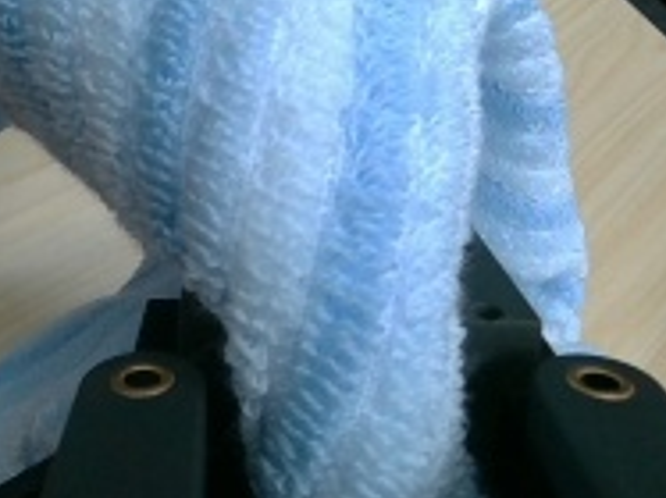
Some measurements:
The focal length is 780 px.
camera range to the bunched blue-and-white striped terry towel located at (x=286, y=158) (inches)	2.9
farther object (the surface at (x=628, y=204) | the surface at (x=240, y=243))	surface at (x=628, y=204)
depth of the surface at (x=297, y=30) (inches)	3.0
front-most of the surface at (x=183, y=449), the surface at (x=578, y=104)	surface at (x=183, y=449)
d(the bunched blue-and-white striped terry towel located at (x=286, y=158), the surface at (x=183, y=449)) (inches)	1.1
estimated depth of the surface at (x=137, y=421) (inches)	2.7
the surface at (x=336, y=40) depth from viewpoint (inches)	3.0
